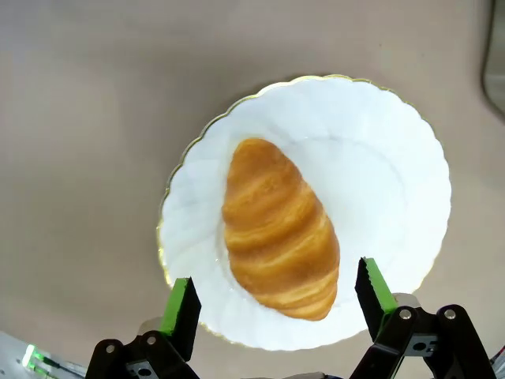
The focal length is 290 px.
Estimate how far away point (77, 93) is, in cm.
14.9
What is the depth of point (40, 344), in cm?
23.7
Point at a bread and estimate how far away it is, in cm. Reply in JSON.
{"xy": [277, 229], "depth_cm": 15.0}
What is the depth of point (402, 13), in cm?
14.6
